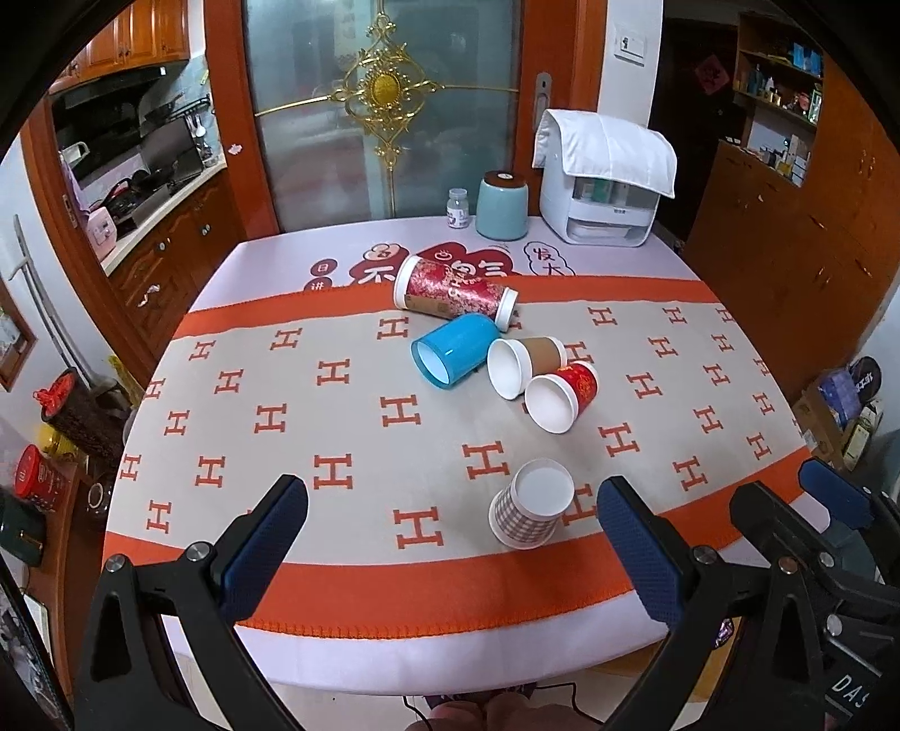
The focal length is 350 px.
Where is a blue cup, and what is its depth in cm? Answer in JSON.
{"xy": [451, 351], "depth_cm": 41.7}
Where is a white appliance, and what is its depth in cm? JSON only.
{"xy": [607, 168], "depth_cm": 53.6}
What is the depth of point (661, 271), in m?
0.669
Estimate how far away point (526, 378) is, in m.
0.400
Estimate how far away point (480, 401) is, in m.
0.439
